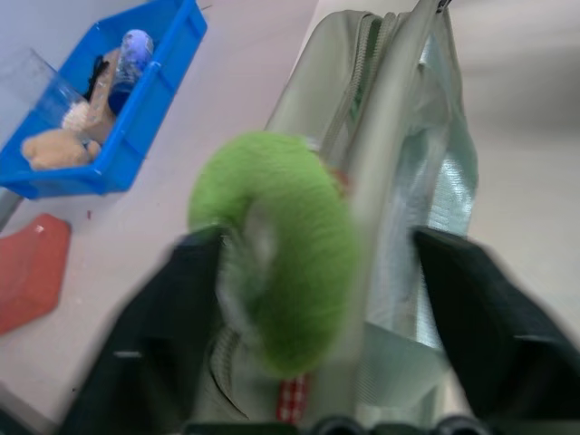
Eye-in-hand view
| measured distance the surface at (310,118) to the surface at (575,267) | 19.2 cm |
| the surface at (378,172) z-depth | 11.4 cm |
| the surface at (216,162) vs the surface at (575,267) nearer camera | the surface at (216,162) |
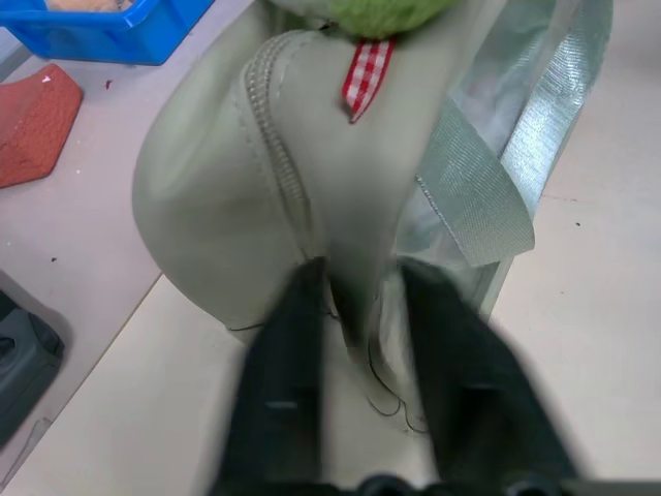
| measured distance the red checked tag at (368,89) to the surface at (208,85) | 3.9 cm |
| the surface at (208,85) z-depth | 9.5 cm |
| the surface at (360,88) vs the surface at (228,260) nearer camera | the surface at (360,88) |
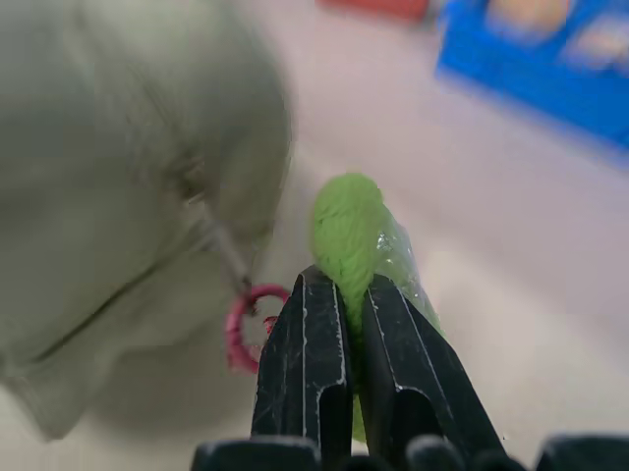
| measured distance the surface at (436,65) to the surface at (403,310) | 39.5 cm |
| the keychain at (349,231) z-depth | 8.4 cm |
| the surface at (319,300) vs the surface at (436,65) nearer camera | the surface at (319,300) |
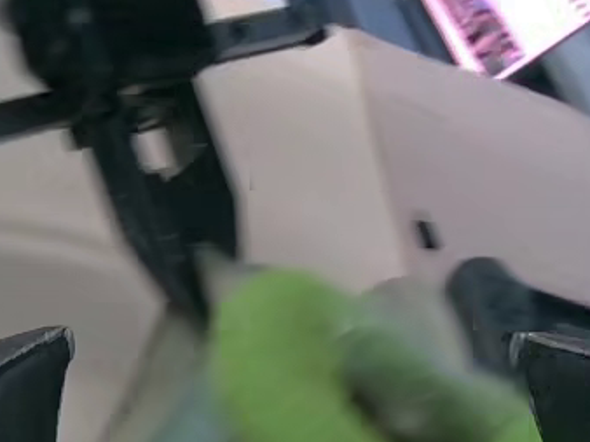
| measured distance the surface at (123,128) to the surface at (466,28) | 100.2 cm |
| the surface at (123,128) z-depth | 18.2 cm |
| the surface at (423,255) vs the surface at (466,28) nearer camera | the surface at (423,255) |
